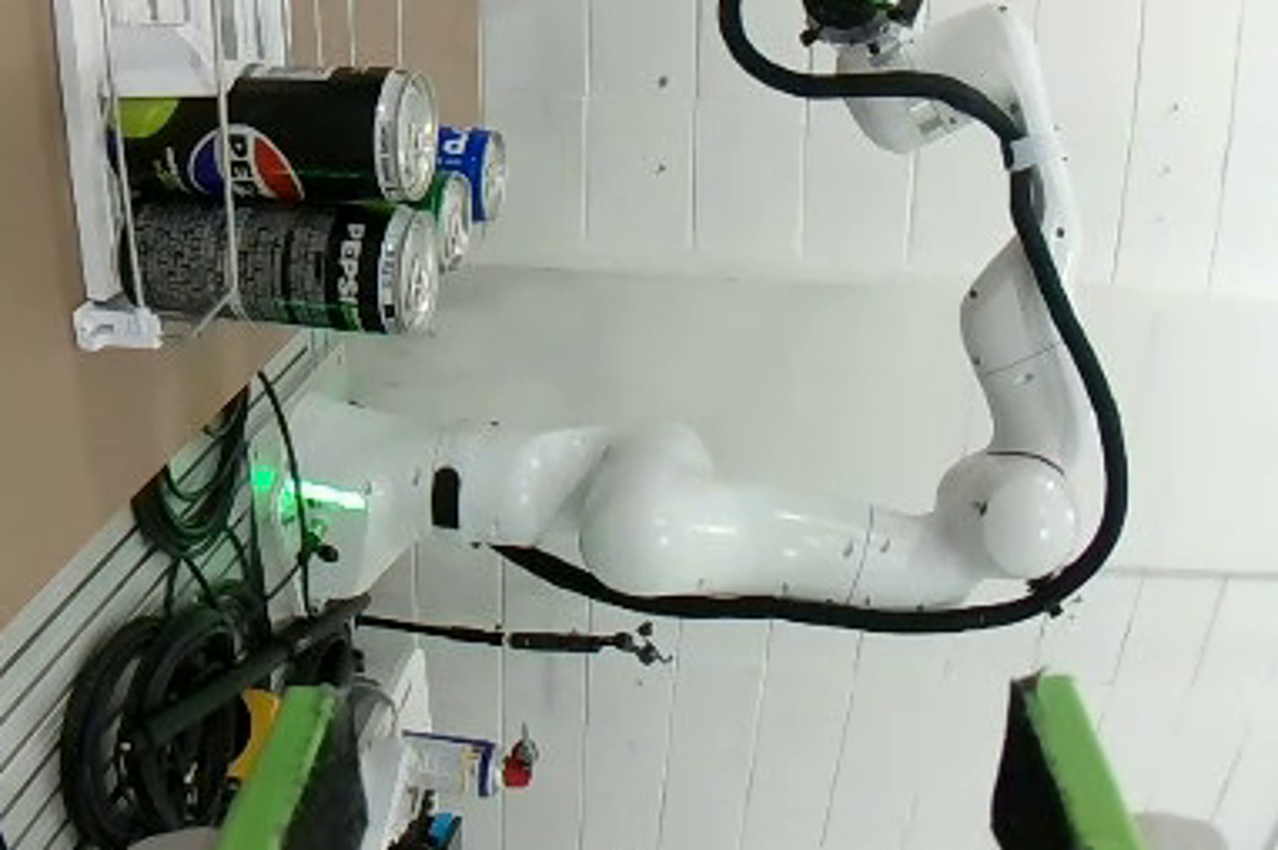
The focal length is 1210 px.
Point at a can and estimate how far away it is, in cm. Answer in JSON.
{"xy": [316, 128], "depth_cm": 47.4}
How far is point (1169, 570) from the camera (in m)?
1.971
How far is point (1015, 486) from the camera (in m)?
0.933
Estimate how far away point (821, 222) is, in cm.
195.7
